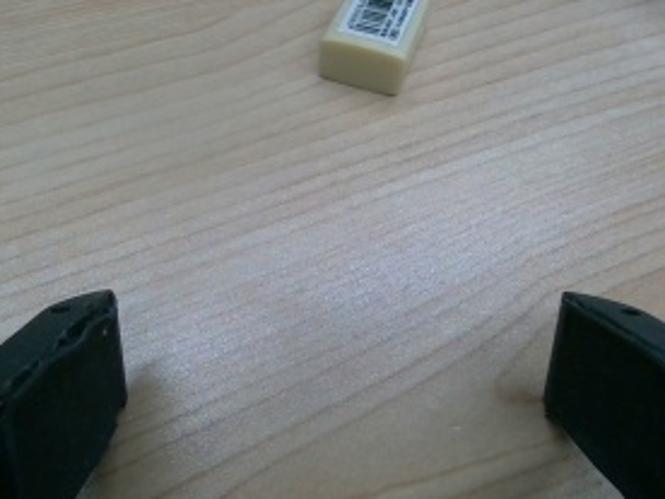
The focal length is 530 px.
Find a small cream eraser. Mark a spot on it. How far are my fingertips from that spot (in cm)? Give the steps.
Where the fingertips would meet: pixel (329, 324), depth ≈ 11.4 cm
Small cream eraser: pixel (374, 32), depth ≈ 13.3 cm
Ahead = object depth − fingertip depth = 13.3 − 11.4 = 1.9 cm
Right of the fingertips ≈ 1.3 cm
Down from the fingertips ≈ -7.3 cm
Distance = √(ahead² + right² + down²) = √(1.9² + 1.3² + (-7.3)²) = 7.7 cm
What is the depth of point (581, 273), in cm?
11.6
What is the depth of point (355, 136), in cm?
13.4
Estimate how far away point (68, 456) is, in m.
0.073
